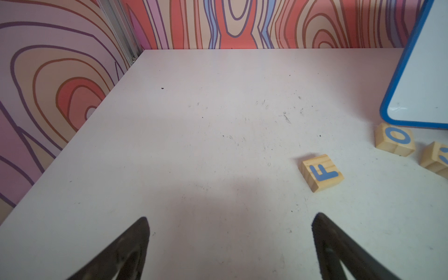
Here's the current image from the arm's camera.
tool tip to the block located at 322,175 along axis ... 6 cm.
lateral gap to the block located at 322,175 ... Right by 10 cm.
